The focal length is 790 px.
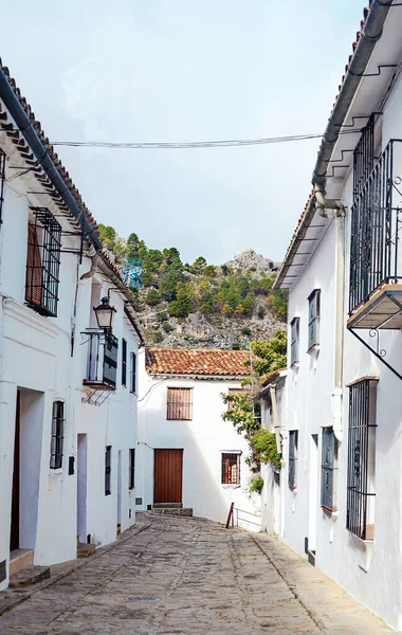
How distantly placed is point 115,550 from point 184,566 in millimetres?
2468

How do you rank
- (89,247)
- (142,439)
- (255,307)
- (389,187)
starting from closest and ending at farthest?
(389,187) < (89,247) < (142,439) < (255,307)

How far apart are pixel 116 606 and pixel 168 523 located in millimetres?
15799

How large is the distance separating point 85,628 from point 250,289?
7167 cm

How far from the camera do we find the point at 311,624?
788 centimetres

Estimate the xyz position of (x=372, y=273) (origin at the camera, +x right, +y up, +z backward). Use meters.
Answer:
(1.59, 0.41, -7.34)

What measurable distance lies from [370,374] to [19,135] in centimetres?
460

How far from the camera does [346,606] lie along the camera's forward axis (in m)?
8.74

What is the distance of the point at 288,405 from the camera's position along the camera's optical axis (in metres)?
17.9

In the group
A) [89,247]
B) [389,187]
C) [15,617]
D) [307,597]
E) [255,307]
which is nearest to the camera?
[389,187]

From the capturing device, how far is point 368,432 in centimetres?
858

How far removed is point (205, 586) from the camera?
36.1 ft

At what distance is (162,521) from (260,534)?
12.8 ft

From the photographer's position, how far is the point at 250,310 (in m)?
76.1

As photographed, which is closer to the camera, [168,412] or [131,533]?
[131,533]

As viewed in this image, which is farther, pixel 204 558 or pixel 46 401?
pixel 204 558

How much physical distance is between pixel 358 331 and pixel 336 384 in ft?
4.85

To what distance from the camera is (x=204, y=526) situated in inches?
1008

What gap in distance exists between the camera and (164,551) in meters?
16.2

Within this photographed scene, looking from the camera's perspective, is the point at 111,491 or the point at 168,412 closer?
the point at 111,491

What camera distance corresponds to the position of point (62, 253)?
1275 cm

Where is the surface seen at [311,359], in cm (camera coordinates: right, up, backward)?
(196, -74, -1409)

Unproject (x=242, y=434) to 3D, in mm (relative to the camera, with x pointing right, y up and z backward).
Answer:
(1628, -4554, -30938)
